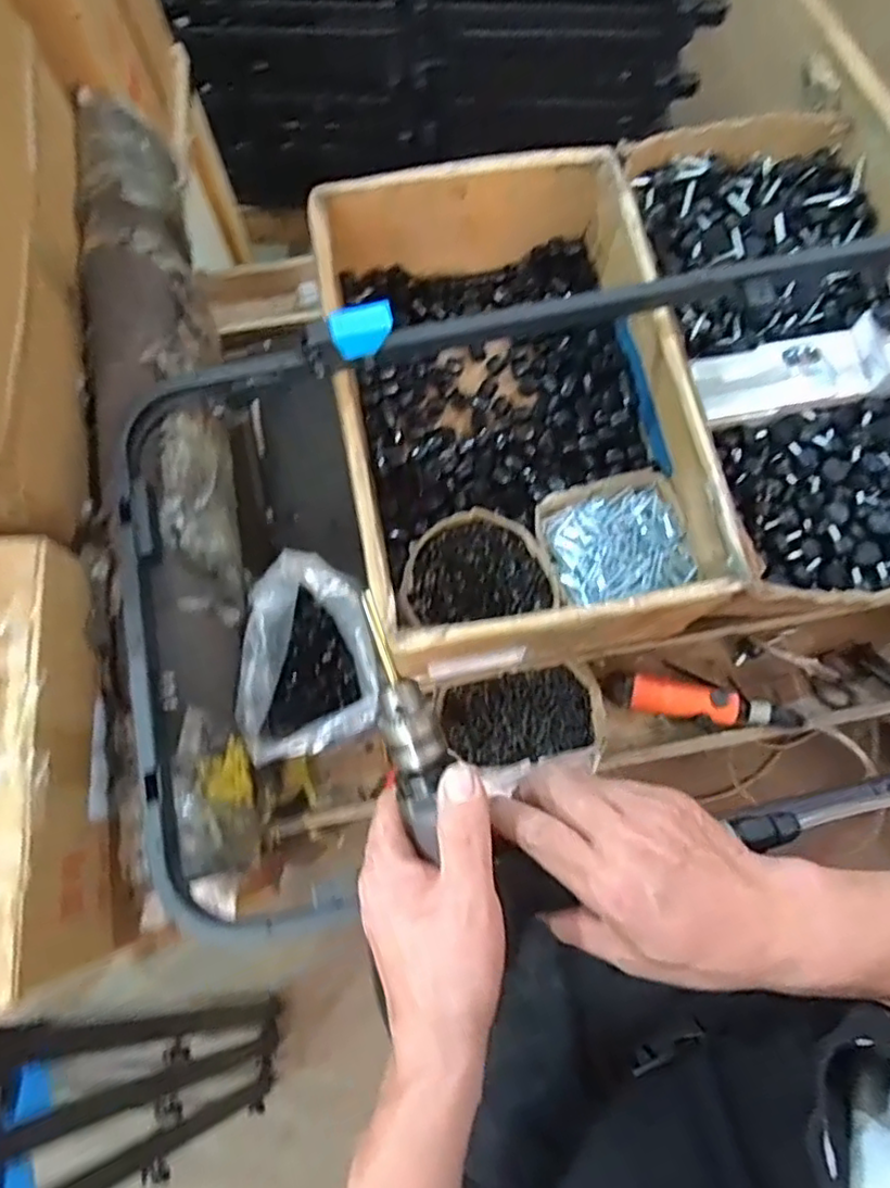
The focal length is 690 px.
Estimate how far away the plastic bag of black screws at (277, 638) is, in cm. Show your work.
Edges: (305, 552), (290, 760)
Real size parallel to the image plane ≈ 20.8 cm
Size in pixels = √((305 - 290)² + (760 - 552)²) = 209 px
Distance from the camera = focal length × real size / size in pixels = 690 × 20.8 / 209 = 68.7 cm
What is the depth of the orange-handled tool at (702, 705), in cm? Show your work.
Edges: (601, 684), (804, 723)
Real size parallel to the image plane ≈ 23.2 cm
Size in pixels = √((804 - 601)² + (723 - 684)²) = 207 px
Distance from the camera = focal length × real size / size in pixels = 690 × 23.2 / 207 = 77.3 cm
